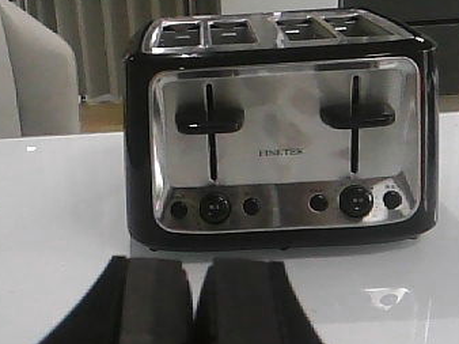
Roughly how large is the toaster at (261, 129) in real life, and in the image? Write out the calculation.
Actual span ≈ 24.6 cm
Endpoints: (125, 134), (436, 123)
Span in the image = √((436 − 125)² + (134 − 123)²) = 311 px
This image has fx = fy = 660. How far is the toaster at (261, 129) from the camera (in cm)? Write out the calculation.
Distance from the camera = focal length × actual span / span in the image = 660 × 24.6 / 311 = 52.2 cm
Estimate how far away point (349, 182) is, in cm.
54.2
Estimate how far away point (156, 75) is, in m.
0.514
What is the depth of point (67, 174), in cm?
77.5
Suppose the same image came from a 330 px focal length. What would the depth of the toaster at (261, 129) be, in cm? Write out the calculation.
Distance from the camera = focal length × actual span / span in the image = 330 × 24.6 / 311 = 26.1 cm
